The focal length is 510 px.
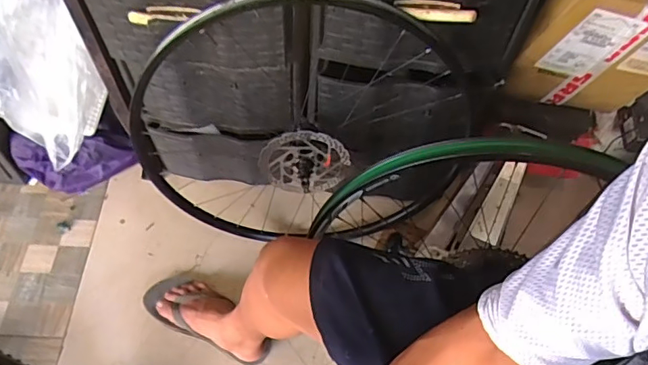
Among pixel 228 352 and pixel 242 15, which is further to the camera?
pixel 228 352

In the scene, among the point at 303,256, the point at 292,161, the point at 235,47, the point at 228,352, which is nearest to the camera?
the point at 303,256

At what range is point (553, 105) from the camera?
104.9 centimetres

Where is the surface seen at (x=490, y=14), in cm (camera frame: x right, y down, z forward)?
(24.6, -24.8, 76.9)

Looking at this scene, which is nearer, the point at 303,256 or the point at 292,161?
the point at 303,256

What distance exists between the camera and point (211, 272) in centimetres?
111.3

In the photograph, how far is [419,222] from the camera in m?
1.11

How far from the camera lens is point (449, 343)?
433 millimetres

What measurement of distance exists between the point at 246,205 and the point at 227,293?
0.679ft

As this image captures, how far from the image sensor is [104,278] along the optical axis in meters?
1.10

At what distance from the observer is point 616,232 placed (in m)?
0.29

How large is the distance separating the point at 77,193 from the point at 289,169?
23.21 inches

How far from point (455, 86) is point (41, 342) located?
93.0 cm

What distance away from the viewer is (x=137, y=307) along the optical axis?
107.0 cm

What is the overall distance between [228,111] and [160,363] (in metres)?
0.52

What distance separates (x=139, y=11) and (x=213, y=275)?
22.29 inches

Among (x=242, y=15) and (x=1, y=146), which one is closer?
(x=242, y=15)

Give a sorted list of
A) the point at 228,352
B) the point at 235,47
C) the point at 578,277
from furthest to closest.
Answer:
the point at 228,352
the point at 235,47
the point at 578,277

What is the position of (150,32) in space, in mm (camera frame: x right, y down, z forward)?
(-266, -227, 784)

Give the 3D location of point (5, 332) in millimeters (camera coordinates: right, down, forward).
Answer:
(-642, 304, 1010)

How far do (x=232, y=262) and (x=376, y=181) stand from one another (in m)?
0.56

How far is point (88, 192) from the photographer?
1.18m

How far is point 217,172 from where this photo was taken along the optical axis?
1.16m
